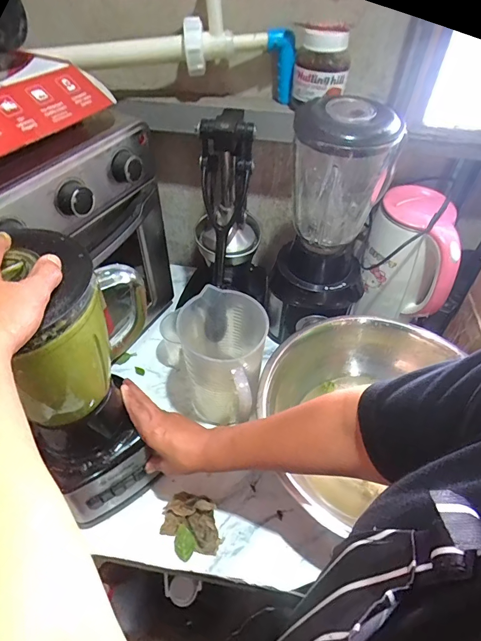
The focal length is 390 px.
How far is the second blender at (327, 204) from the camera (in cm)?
64.7
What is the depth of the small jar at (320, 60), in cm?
56.5
